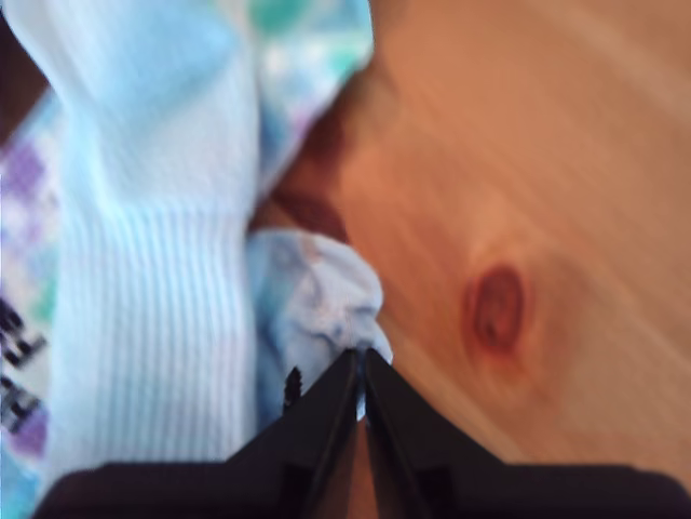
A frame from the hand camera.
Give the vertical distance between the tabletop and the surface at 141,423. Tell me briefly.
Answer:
Its height is 1.7 centimetres.
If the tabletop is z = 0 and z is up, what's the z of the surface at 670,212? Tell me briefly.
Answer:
Its height is 0.0 centimetres.
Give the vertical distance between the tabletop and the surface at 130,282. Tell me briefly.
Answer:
It's 1.8 centimetres up.
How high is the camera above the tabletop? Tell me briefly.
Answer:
It's 13.7 centimetres up.
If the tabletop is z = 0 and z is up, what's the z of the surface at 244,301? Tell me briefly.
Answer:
Its height is 1.5 centimetres.
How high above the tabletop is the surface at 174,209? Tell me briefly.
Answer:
Its height is 2.0 centimetres.
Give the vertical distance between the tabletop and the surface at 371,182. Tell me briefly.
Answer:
It's 0.0 centimetres up.
